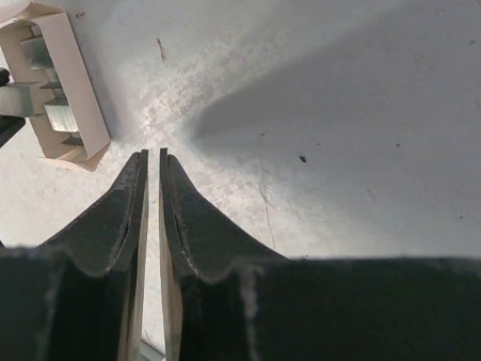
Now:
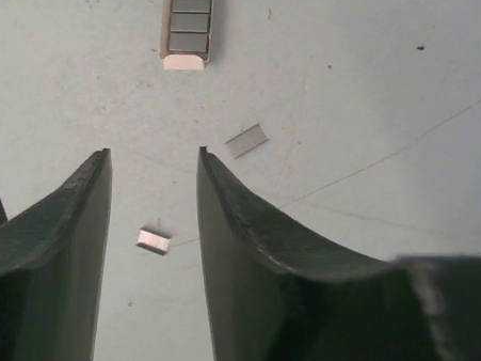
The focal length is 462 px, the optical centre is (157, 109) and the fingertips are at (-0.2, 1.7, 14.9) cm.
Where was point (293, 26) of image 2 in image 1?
[207, 70]
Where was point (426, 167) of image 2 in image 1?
out of view
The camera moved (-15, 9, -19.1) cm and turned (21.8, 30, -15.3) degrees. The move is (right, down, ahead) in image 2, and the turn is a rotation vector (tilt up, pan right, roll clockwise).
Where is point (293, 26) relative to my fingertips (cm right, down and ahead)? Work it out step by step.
Match in image 1: (207, 70)
Lens distortion: small
Corrected for the turn = (207, 70) rotated by (-21.8, -30, 15.3) degrees = (-67, 237)
Parallax in x = -67 − 293 = -360 px
Pixels from centre = -67 − 157 = -224 px
Depth = (focal length × move right − pixels from centre × move ahead) / parallax = (462 × (-15) − (-224) × (-19.1)) / (-360) = (-6930 − 4278.4) / (-360) = -11208.4 / (-360) = 31.1 cm
Right of the camera = (x − centre x) × depth / focal length = (293 − 157) × 31.1 / 462 = 9.2 cm
Down from the camera = (y − centre y) × depth / focal length = (26 − 109) × 31.1 / 462 = -5.6 cm
From the fingertips = (right, down, depth) − fingertips = (9.2, -5.6, 31.1) − (-0.2, 1.7, 14.9) = (9.4, -7.3, 16.2) cm
Would closing now pinch that exact spot? no
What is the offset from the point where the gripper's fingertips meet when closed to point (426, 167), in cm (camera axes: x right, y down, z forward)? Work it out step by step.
Match in image 1: out of view, so can't triangulate
Depth by eye ≈ 28.7 cm
Right of the camera ≈ 16.9 cm
Down from the camera ≈ 3.6 cm
From the fingertips = (right, down, depth) − fingertips = (16.9, 3.6, 28.7) − (-0.2, 1.7, 14.9) = (17.1, 1.9, 13.8) cm
Would closing now pinch that exact spot? no
